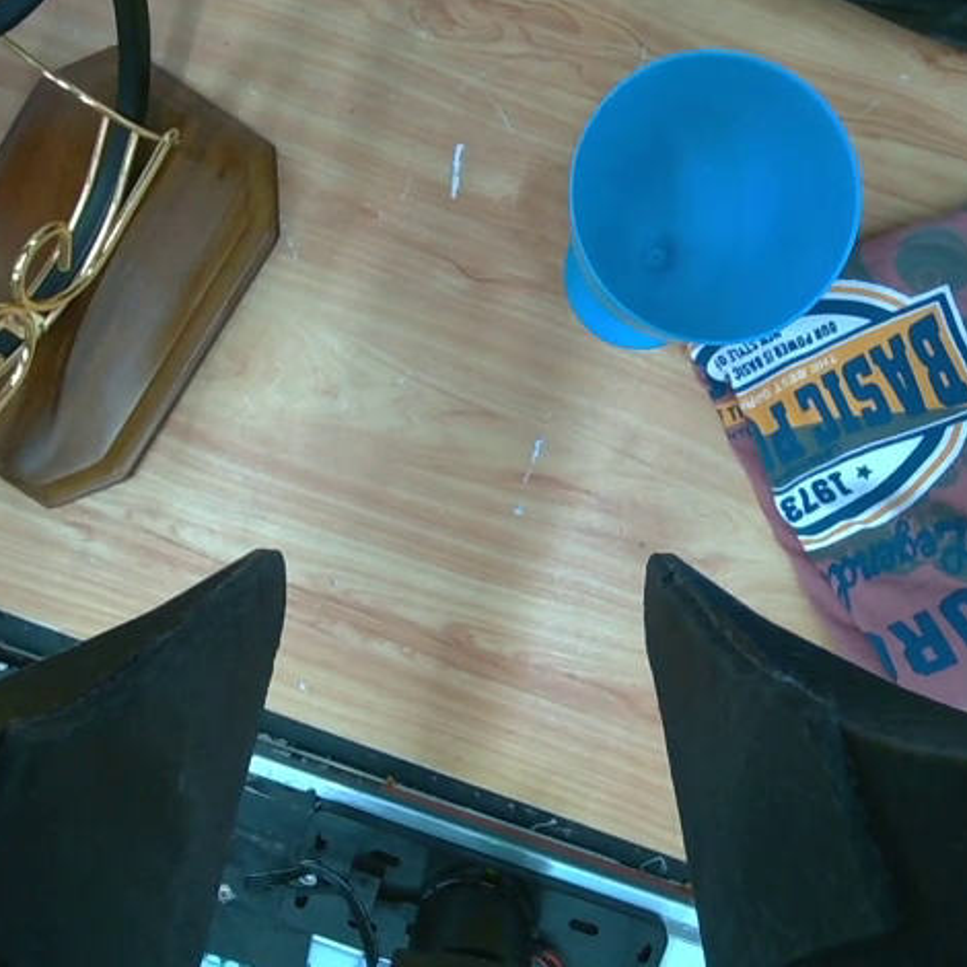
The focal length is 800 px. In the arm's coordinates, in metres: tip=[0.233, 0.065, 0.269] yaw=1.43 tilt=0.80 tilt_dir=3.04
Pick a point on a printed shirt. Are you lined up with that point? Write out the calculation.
Printed shirt: pixel (947, 443)
Going straight down, the gripper lands at: (502, 473)
Offset right in the image ~ 0.204 m
Offset up in the image ~ 0.017 m
Image right, in the arm's axes = (cos(yaw), sin(yaw)) = (cos(1.43), sin(1.43)) = (0.140, 0.990)
Image up, in the arm's axes = (-sin(yaw), cos(yaw)) = (-0.990, 0.140)
Move = offset right * image right + offset up * image up = 0.204 * (0.140, 0.990) + 0.017 * (-0.990, 0.140) = (0.012, 0.204) m
Target = tip + move = (0.233, 0.065) + (0.012, 0.204) = (0.245, 0.269) m
Distance to move = sqrt(0.012**2 + 0.204**2) = 0.204 m
Lined up (within 0.02 m)? 0.204 >= 0.02, so no
